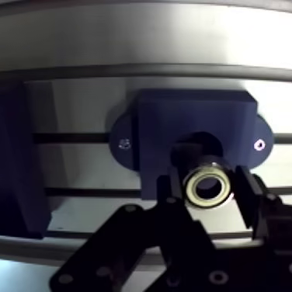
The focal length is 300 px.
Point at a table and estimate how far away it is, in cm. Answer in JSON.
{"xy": [217, 39], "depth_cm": 18.3}
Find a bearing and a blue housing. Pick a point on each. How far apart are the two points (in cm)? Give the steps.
Bearing: at (210, 186), depth ≈ 18.3 cm
Blue housing: at (162, 124), depth ≈ 18.6 cm
Difference across the image ≈ 4.9 cm
Depth difference = 18.6 - 18.3 = 0.3 cm
Straight-line distance = √(difference across the image² + depth difference²) = √(4.9² + 0.3²) = 4.9 cm
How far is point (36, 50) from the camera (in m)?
0.186
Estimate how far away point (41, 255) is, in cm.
26.9
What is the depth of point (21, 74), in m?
0.196
